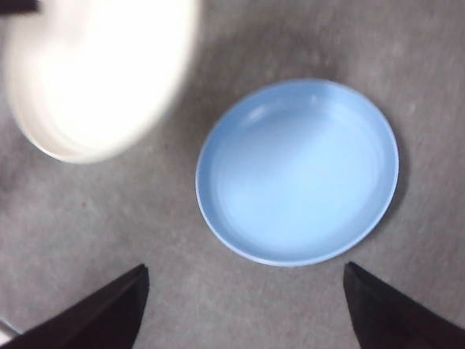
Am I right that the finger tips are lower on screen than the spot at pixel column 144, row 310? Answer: No
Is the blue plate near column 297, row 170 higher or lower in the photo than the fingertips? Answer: Higher
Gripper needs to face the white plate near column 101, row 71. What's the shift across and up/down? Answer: Left by 0.119 m, up by 0.055 m
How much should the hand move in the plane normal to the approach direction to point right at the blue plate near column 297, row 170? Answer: Right by 0.053 m, down by 0.045 m
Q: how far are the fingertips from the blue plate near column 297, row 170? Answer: 0.261 m
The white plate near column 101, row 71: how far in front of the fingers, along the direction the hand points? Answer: 0.207 m
